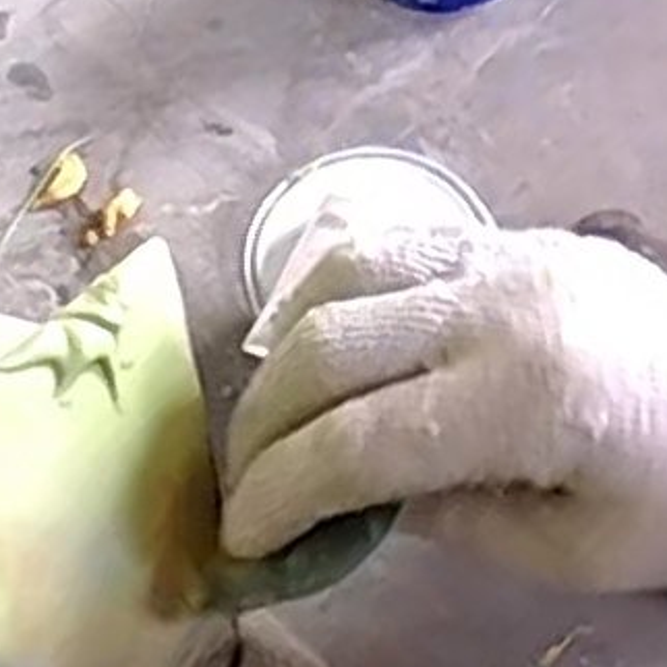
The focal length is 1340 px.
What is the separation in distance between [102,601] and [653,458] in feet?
0.43

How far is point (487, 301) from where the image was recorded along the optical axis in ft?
0.96

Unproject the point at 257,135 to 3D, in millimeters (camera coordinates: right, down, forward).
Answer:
(-57, -148, 997)

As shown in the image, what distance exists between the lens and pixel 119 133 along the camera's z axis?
100.9cm

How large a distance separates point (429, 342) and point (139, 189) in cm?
72.0

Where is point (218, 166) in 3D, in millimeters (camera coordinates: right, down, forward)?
(-86, -124, 990)

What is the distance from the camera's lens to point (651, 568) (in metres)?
0.30

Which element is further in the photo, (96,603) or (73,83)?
(73,83)

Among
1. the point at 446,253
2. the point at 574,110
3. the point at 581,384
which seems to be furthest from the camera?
the point at 574,110

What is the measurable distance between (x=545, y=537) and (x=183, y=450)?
0.301 ft

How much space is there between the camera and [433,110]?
0.99m

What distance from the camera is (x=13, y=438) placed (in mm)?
299

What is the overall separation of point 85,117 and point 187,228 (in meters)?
0.13

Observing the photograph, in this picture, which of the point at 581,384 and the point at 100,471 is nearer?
the point at 581,384

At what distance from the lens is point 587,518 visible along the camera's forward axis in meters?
0.30

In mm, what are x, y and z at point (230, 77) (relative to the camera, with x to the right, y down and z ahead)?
(-79, -198, 1024)

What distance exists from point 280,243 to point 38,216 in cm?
25.8

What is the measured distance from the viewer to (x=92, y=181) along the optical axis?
98.9 centimetres

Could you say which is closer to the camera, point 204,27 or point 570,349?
point 570,349

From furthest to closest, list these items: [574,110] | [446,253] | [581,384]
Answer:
[574,110] → [446,253] → [581,384]

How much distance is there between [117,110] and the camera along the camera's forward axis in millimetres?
1022

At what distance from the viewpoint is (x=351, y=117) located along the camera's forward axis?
999 millimetres

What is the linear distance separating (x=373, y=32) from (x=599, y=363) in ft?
2.57
